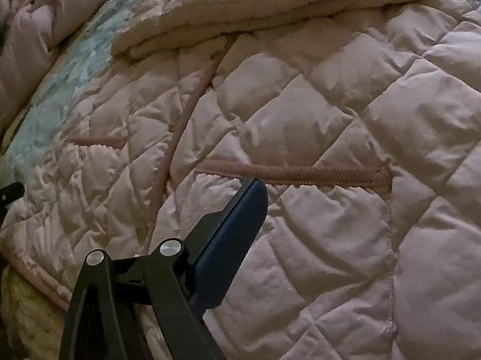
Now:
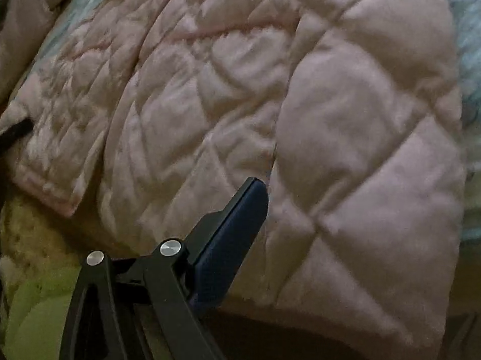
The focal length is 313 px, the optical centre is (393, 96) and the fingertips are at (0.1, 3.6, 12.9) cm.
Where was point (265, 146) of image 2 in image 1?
[384, 328]
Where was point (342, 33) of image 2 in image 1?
[452, 204]
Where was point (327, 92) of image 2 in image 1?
[453, 279]
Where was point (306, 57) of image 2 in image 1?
[414, 230]
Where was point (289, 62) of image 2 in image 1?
[391, 233]
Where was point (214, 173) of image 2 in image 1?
[328, 358]
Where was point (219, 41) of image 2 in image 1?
[290, 192]
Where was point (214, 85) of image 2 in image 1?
[301, 254]
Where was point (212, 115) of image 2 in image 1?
[306, 290]
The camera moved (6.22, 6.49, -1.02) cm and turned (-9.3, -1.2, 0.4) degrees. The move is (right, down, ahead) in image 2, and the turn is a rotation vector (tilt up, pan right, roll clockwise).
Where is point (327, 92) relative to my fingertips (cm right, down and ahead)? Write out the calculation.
Same point in image 1: (453, 279)
Lens distortion: noticeable, but triangulation still works here
With the camera's turn undone = (453, 279) rotated by (9.3, 1.2, -0.4) degrees = (456, 216)
Disparity in x = 456 - 327 = 129 px
Pixels from centre = 456 - 393 = 63 px
Depth = (focal length * move right - pixels from centre * move ahead) / disparity = (313 * 6.22 - 63 * (-1.02)) / 129 = (1946.86 - (-64.26)) / 129 = 2011.12 / 129 = 15.6 cm
Right of the camera = (x - centre x) * depth / focal length = (327 - 393) * 15.6 / 313 = -3.3 cm
Down from the camera = (y - centre y) * depth / focal length = (92 - 96) * 15.6 / 313 = -0.2 cm
Offset = (right, down, depth) - fingertips = (-3.3, -0.2, 15.6) - (0.1, 3.6, 12.9) = (-3.4, -3.8, 2.7) cm
Between the fingers? no
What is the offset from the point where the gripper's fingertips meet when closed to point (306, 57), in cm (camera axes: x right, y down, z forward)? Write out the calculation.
Same point in image 1: (414, 230)
Lens distortion: too large to triangulate
Estimated depth ≈ 16.6 cm
Right of the camera = (x - centre x) * depth / focal length = (306 - 393) * 16.6 / 313 = -4.6 cm
Down from the camera = (y - centre y) * depth / focal length = (57 - 96) * 16.6 / 313 = -2.1 cm
Offset = (right, down, depth) - fingertips = (-4.6, -2.1, 16.6) - (0.1, 3.6, 12.9) = (-4.7, -5.7, 3.7) cm
Between the fingers? no
